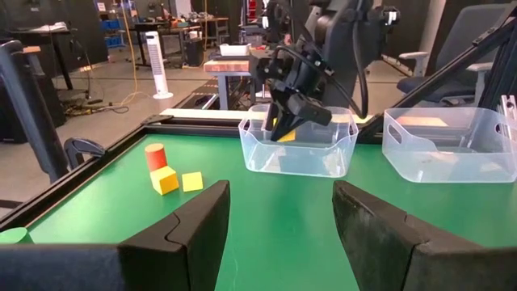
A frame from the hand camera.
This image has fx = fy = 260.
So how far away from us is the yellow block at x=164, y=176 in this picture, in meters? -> Estimated at 0.400 m.
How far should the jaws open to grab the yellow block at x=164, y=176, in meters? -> 0.040 m
